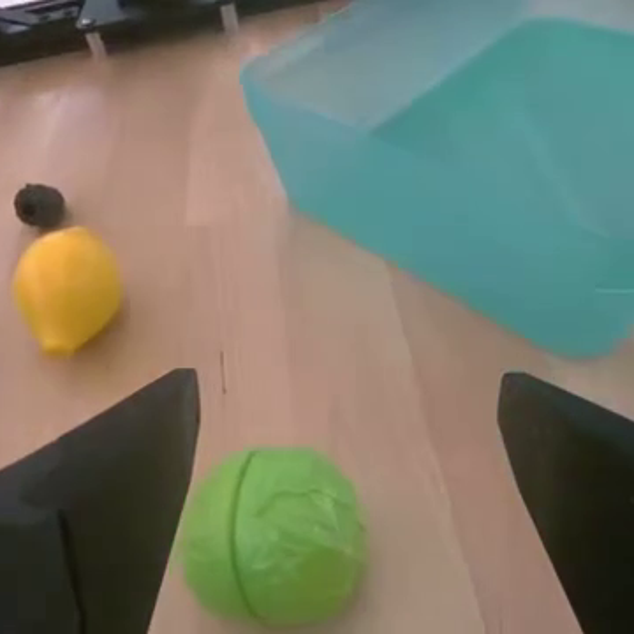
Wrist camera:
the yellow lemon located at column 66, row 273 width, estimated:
4.2 centimeters
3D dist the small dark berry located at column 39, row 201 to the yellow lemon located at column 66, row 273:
9.3 centimeters
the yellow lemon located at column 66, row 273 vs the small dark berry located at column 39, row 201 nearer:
the yellow lemon
